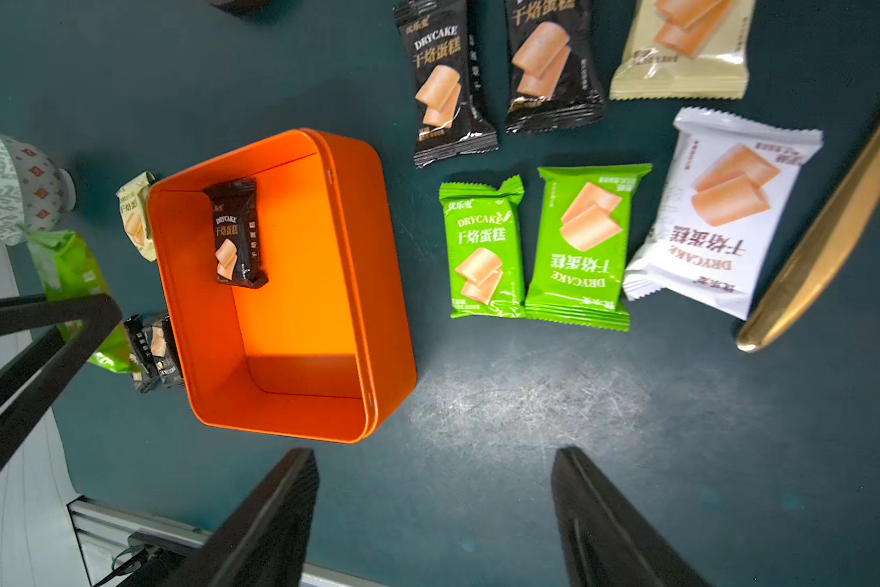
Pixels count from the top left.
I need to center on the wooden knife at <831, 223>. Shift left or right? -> Right.
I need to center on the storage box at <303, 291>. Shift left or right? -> Left.
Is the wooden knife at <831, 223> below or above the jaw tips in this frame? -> Above.
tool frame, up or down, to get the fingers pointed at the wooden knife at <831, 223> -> Up.
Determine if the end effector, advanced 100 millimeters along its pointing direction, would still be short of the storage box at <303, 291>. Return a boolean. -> True
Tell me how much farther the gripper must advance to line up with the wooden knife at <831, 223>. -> 8.9 centimeters.
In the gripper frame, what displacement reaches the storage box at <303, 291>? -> 10.6 centimeters to the left, 6.0 centimeters down and 20.1 centimeters forward.
